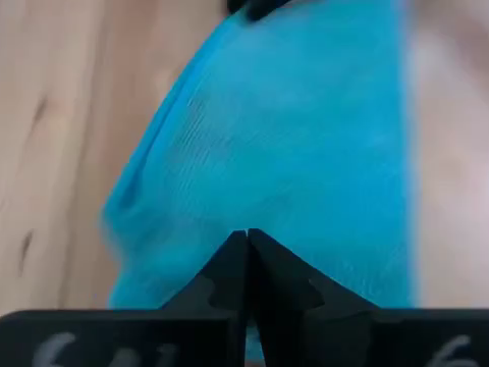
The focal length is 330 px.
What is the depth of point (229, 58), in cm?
18.5
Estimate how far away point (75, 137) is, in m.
0.16
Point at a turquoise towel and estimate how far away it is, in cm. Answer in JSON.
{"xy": [270, 153], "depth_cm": 15.4}
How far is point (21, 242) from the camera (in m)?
0.13
